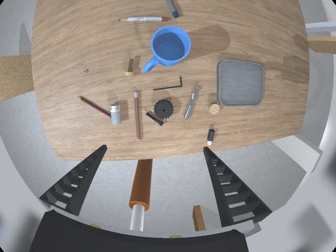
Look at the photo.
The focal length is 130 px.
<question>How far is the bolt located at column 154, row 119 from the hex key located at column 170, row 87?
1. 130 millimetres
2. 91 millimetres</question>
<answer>2.</answer>
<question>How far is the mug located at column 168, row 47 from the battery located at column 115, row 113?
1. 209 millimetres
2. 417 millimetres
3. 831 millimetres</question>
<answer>1.</answer>
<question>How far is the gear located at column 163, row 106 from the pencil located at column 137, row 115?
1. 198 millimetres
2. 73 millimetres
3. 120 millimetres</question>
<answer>2.</answer>
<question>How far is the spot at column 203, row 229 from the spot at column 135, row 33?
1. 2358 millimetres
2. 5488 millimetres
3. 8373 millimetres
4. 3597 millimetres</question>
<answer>1.</answer>
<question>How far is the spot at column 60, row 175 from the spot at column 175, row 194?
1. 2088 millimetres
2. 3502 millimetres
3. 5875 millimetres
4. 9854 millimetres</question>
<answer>1.</answer>
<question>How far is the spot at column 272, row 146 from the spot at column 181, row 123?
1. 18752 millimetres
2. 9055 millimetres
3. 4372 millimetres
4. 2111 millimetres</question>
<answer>4.</answer>
